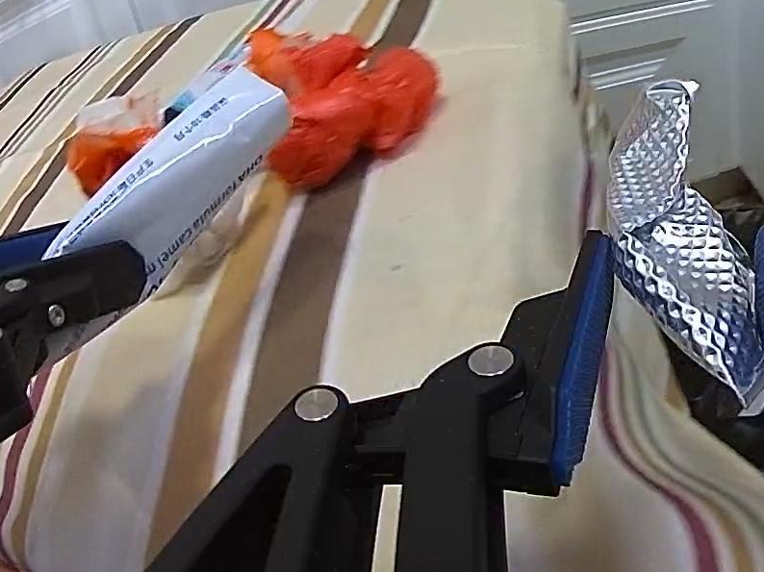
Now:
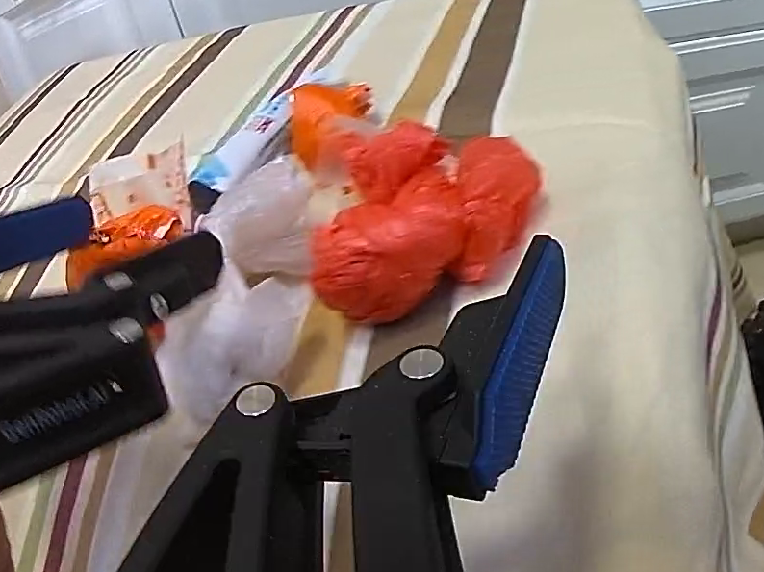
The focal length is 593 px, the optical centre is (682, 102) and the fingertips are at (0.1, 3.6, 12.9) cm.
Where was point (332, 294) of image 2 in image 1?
[275, 157]
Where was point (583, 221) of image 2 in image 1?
[470, 107]
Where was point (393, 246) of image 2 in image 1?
[323, 115]
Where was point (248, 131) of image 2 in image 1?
[213, 72]
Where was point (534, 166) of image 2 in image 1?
[434, 65]
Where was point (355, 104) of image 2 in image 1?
[299, 38]
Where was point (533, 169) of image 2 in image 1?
[433, 66]
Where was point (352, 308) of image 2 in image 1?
[290, 169]
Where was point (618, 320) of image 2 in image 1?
[489, 182]
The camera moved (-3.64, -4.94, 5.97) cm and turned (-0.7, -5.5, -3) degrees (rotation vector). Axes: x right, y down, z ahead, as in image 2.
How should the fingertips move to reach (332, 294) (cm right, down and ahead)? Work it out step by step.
Match in image 1: (275, 157)
Lens distortion: too large to triangulate
Depth: about 15.5 cm
Right of the camera: about -11.0 cm
Down from the camera: about 6.0 cm
Offset = (right, down, depth) - fingertips = (-11.0, 6.0, 15.5) - (0.1, 3.6, 12.9) = (-11.1, 2.4, 2.6) cm
Between the fingers? no
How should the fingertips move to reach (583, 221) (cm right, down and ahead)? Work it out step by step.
Match in image 1: (470, 107)
Lens distortion: small
Corrected for the turn = (470, 107) rotated by (0.7, 5.5, 3) degrees = (532, 90)
Shift in y = 90 - 221 = -131 px
Pixels from centre = 90 - 102 = -12 px
Depth = (focal length * move down - pixels from centre * move ahead) / shift = (593 * (-4.94) - (-12) * 5.97) / (-131) = (-2929.42 - (-71.64)) / (-131) = -2857.78 / (-131) = 21.8 cm
Right of the camera = (x - centre x) * depth / focal length = (583 - 682) * 21.8 / 593 = -3.6 cm
Down from the camera = (y - centre y) * depth / focal length = (221 - 102) * 21.8 / 593 = 4.4 cm
Offset = (right, down, depth) - fingertips = (-3.6, 4.4, 21.8) - (0.1, 3.6, 12.9) = (-3.7, 0.8, 8.9) cm
Between the fingers? no
